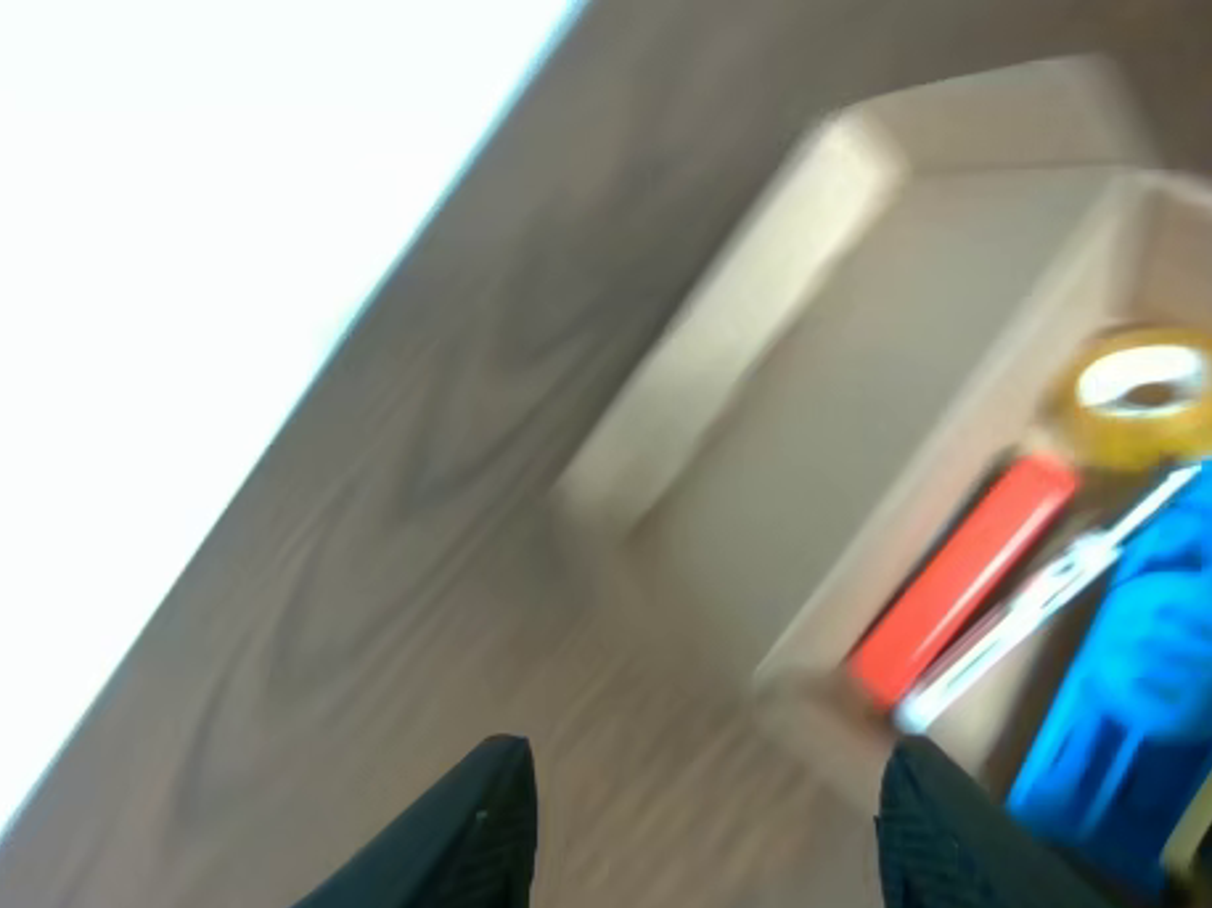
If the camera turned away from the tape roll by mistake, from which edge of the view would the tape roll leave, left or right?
right
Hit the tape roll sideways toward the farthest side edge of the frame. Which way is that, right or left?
left
